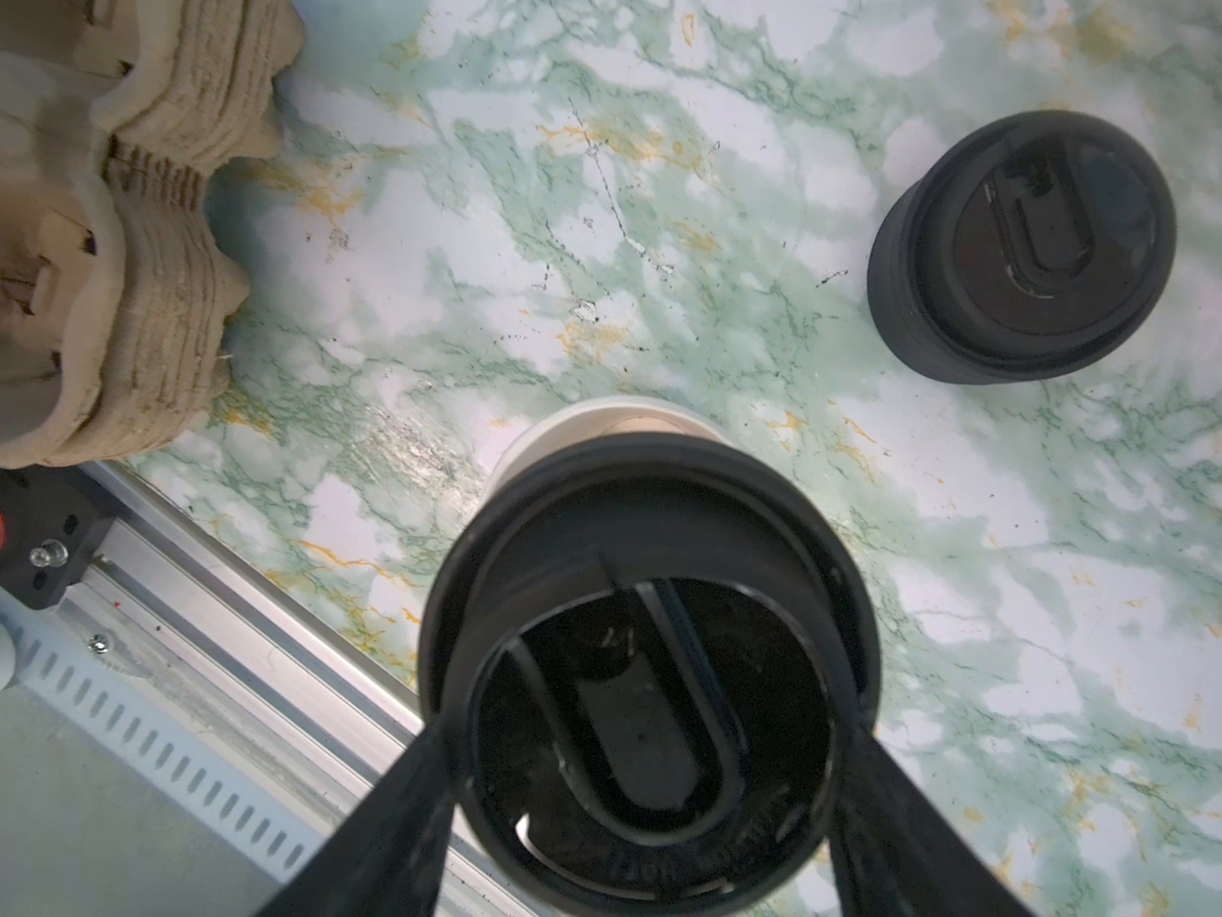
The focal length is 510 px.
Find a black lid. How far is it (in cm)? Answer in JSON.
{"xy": [1023, 250], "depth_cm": 17.5}
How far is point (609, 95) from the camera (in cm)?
22.7
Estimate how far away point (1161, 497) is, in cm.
23.2
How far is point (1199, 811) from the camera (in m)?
0.249
